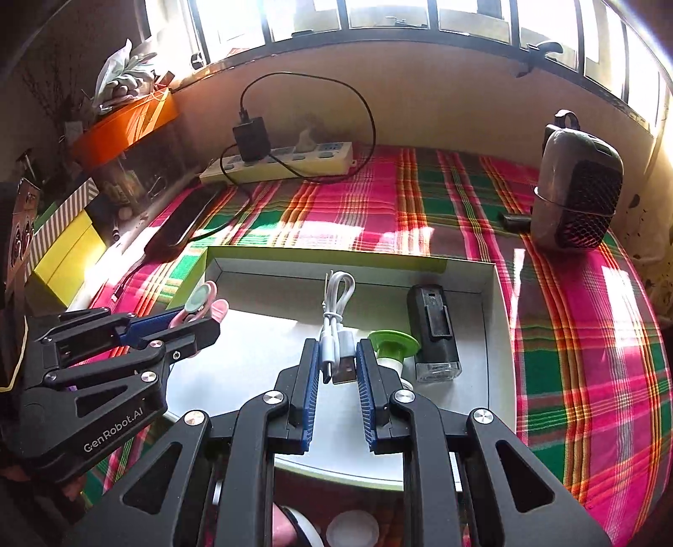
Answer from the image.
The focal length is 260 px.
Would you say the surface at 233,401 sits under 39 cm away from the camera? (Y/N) Y.
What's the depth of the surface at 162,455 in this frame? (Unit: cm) ~4.6 cm.
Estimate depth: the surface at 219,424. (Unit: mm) ~66 mm.
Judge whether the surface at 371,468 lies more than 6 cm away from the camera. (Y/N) Y.
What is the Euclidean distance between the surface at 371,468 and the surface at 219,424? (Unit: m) ~0.103 m.
